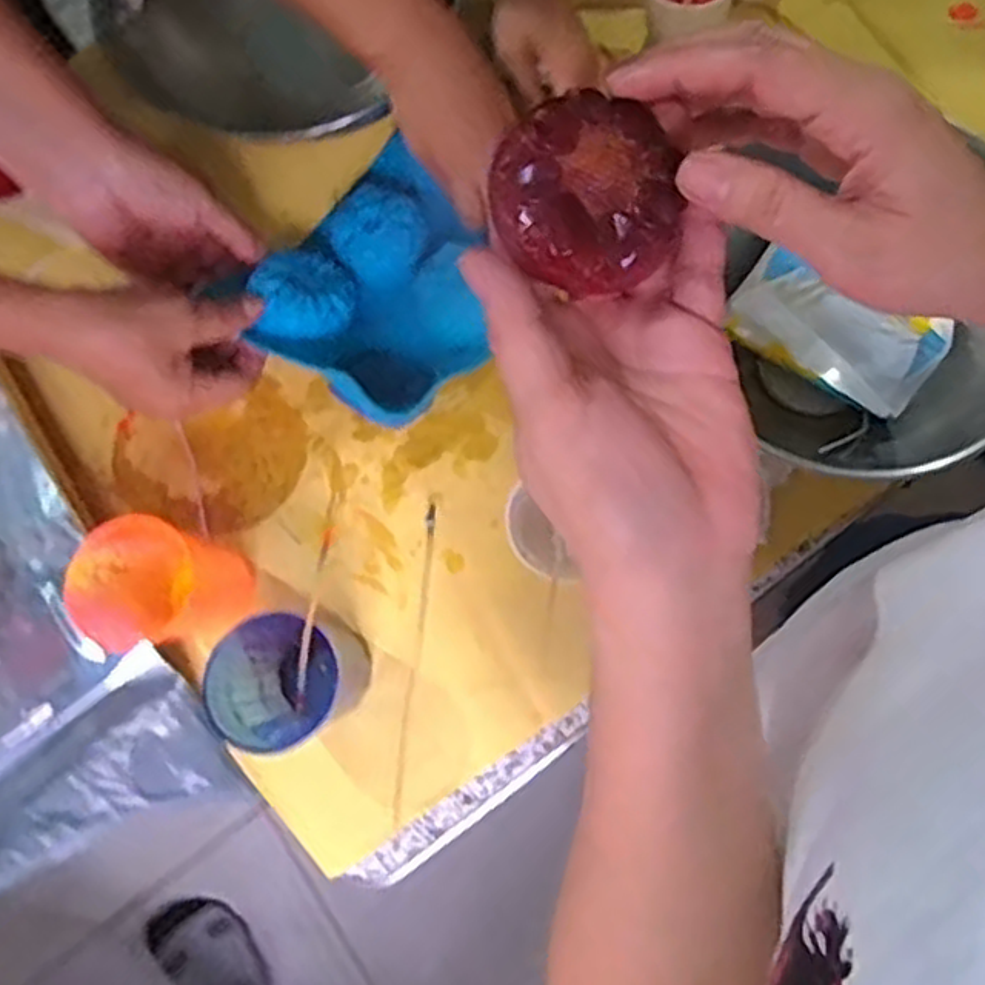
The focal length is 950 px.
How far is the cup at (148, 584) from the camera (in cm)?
57.2
